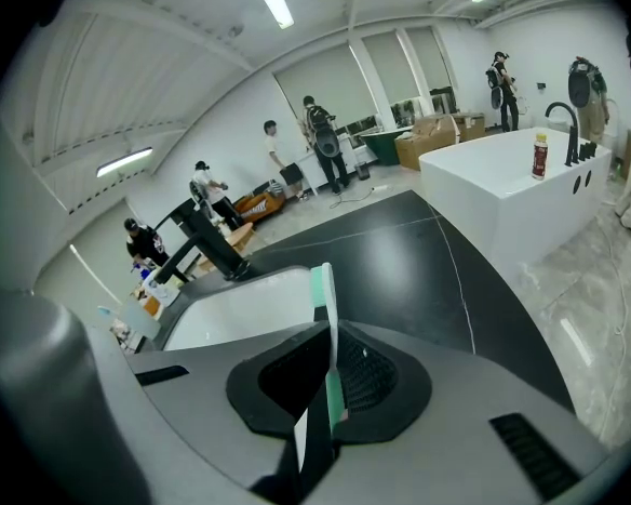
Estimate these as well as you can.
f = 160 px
Quick one: depth of the point at (236,171)?
Answer: 3212 mm
Quick one: depth of the point at (433,263)?
Answer: 142 mm
Quick one: depth of the point at (391,318)?
Answer: 132 mm
